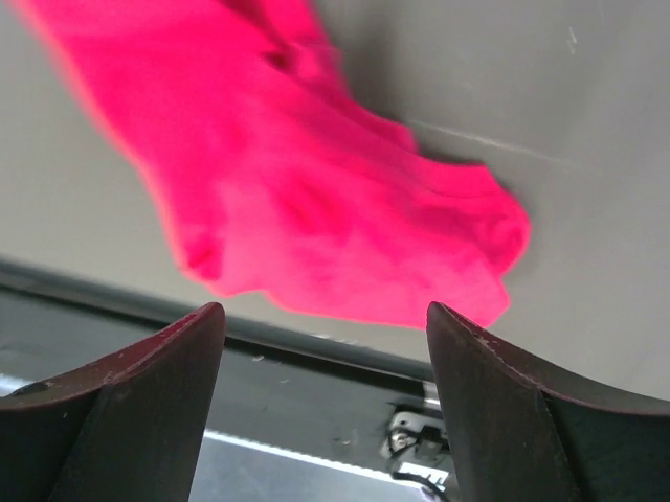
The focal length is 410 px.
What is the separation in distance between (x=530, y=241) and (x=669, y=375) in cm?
17.0

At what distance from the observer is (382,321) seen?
26.1 cm

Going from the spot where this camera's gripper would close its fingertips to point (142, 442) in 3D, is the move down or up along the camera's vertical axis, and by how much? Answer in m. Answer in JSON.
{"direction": "down", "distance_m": 0.019}

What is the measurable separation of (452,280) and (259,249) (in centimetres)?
11.0

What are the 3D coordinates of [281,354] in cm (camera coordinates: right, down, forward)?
(-4.6, 8.5, 35.1)

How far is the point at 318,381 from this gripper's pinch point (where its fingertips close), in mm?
229

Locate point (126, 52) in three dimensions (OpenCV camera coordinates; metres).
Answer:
(-0.112, -0.109, 0.218)

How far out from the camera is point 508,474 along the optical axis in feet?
0.268

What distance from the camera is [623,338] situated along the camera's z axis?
299 mm

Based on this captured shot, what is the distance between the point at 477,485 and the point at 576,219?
0.212 meters

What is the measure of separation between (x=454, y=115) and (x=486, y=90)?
21 mm

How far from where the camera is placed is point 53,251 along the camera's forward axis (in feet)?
1.065

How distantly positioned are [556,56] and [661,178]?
0.323ft

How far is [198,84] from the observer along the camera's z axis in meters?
0.230

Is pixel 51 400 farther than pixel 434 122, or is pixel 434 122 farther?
pixel 434 122

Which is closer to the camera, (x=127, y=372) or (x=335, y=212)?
(x=127, y=372)

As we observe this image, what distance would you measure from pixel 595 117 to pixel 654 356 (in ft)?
0.644

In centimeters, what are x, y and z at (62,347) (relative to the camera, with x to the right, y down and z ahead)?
(-25.3, 8.7, 37.7)

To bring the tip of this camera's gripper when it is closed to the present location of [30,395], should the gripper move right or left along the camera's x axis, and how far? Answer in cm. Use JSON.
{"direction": "left", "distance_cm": 4.7}

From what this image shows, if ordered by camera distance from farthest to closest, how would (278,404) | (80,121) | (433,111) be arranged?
(278,404) → (80,121) → (433,111)

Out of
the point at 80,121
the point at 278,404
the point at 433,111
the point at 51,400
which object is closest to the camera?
the point at 51,400

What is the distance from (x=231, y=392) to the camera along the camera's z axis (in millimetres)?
376

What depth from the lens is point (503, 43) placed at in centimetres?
21.2

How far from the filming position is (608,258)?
10.53 inches

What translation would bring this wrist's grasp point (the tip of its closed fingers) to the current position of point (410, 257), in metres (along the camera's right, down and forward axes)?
(0.045, -0.018, 0.075)

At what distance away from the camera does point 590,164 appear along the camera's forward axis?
9.36 inches

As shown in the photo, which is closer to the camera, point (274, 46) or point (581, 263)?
point (274, 46)
